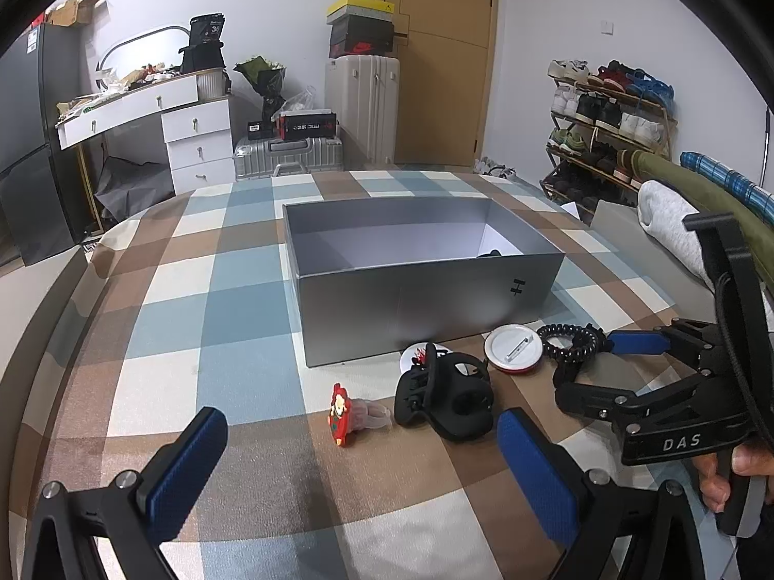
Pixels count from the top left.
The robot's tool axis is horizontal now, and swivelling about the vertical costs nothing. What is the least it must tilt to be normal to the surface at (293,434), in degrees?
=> 90 degrees
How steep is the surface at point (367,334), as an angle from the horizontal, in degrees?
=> 88 degrees
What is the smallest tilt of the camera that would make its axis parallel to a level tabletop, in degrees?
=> 36 degrees
